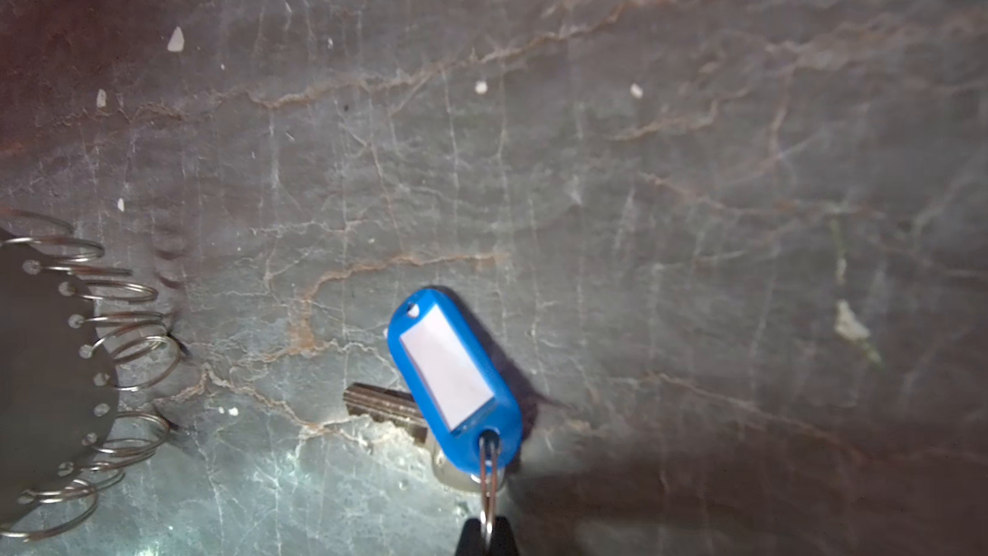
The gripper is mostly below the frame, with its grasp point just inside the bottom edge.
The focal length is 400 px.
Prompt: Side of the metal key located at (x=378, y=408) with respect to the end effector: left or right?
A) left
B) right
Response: A

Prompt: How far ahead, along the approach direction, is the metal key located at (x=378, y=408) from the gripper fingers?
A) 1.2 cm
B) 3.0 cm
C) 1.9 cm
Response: B

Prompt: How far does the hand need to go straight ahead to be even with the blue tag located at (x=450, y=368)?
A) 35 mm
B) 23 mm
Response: B

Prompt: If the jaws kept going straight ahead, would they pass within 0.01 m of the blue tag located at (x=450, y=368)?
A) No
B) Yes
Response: A

